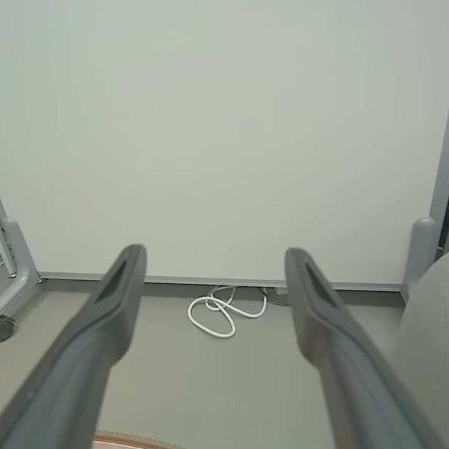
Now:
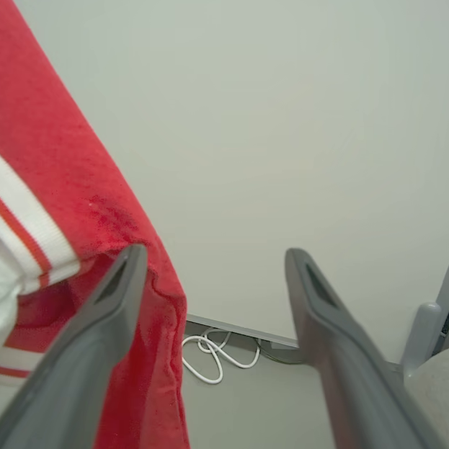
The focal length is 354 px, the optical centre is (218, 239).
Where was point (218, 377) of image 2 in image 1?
[230, 331]
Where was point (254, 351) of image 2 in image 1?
[261, 300]
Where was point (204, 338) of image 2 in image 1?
[211, 297]
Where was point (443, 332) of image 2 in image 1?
[440, 245]
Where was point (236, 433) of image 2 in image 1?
[259, 378]
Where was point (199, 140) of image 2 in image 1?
[165, 97]
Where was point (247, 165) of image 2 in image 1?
[219, 113]
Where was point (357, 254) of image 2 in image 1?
[345, 183]
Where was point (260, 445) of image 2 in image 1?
[283, 383]
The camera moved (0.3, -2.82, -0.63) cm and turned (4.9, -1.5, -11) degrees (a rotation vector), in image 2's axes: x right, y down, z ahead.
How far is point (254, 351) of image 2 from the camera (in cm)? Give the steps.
In image 1: (261, 300)
Lens distortion: small
With the camera's turn undone = (261, 300) rotated by (-4.9, 1.5, 11) degrees = (256, 340)
Parallax in y = 340 − 351 = -11 px
Pixels from centre = 340 − 239 = 101 px
Depth = (focal length × move down − pixels from centre × move ahead) ÷ parallax = (354 × (-2.82) − 101 × (-0.63)) ÷ (-11) = (-998.28 − (-63.63)) ÷ (-11) = -934.65 ÷ (-11) = 85.0 cm
